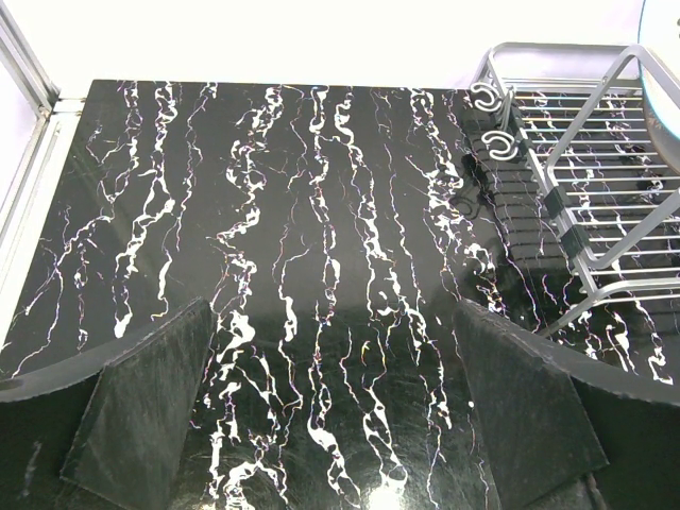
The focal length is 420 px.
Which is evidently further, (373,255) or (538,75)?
(538,75)

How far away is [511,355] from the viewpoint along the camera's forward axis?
10.2 centimetres

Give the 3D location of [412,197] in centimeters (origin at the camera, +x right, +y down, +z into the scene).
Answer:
(9.7, -8.4, 56.5)

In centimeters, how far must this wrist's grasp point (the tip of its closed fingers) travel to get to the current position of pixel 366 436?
29.9

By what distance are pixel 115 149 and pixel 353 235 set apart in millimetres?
344

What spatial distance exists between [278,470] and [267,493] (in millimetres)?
21

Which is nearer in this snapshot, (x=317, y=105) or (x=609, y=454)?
(x=609, y=454)

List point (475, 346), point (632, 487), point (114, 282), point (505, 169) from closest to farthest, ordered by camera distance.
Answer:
1. point (632, 487)
2. point (475, 346)
3. point (114, 282)
4. point (505, 169)

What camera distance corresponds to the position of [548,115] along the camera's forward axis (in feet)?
2.230

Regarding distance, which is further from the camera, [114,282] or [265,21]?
[265,21]

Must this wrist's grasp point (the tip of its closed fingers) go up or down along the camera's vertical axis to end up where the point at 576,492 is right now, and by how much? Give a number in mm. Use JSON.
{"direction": "down", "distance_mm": 24}

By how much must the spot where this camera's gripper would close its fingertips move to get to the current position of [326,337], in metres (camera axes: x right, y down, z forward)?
(-0.014, 0.066, 0.302)

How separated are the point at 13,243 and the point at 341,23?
509 mm

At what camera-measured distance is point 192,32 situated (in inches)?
22.70

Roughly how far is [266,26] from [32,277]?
0.438 meters

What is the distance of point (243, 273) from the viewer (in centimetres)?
48.1

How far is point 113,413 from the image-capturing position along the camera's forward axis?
0.271 feet

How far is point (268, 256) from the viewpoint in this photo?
0.495 m

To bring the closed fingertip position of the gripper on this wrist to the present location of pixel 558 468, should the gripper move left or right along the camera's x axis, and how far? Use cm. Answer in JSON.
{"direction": "right", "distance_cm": 4.5}

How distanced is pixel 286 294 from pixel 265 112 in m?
0.306

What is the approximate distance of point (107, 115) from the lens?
587 millimetres

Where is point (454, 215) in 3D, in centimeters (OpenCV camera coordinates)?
(15.1, -5.9, 55.6)

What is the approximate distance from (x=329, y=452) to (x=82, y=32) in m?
0.629

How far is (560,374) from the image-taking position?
82 millimetres

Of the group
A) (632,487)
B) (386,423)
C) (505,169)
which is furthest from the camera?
(505,169)

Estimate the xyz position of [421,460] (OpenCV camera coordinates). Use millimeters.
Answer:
(77, 195, 397)

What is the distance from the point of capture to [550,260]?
53.3 centimetres
